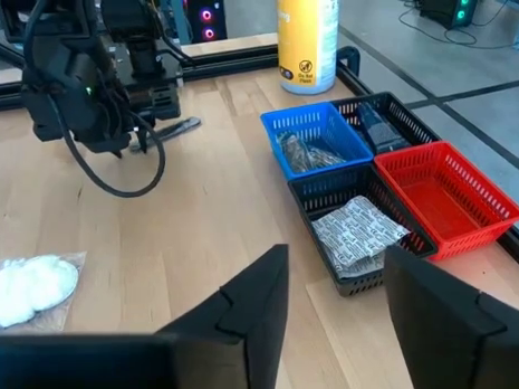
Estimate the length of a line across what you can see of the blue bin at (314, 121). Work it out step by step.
Actual size ≈ 11.5 cm
Edges: (273, 148), (352, 128)
Apparent size = √((352 − 273)² + (148 − 128)²) = 81 px
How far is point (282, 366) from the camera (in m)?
0.331
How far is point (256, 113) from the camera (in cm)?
64.4
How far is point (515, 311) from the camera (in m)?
0.067
